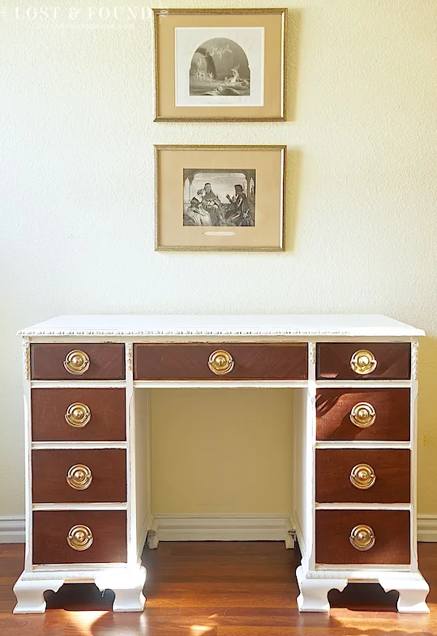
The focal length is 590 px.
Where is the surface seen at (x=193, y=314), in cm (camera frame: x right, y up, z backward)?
(-11, 2, -263)

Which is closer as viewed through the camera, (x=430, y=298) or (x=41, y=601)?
(x=41, y=601)

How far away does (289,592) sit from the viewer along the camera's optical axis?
2.21m

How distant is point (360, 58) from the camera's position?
2537 millimetres

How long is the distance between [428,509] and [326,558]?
80 cm

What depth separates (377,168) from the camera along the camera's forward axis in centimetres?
258

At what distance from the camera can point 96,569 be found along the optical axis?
6.94ft

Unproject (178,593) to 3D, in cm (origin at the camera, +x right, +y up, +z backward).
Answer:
(-15, -102, -221)

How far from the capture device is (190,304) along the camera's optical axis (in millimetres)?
2637

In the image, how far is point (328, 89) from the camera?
8.38ft

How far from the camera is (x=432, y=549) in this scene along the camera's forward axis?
8.45ft

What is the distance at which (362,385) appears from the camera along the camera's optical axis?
2.09 metres

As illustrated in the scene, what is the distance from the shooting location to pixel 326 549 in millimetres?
2107

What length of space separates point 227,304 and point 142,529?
1.00 metres

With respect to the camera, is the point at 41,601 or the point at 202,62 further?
the point at 202,62

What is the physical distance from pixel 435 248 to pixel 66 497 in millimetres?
1828

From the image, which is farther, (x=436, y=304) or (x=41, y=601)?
(x=436, y=304)

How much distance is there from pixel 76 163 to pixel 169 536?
5.58 feet

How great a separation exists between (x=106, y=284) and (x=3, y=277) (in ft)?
1.50

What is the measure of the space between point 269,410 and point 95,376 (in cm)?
90

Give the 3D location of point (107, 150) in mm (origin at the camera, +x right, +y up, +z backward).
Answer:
(-483, 727, -2581)
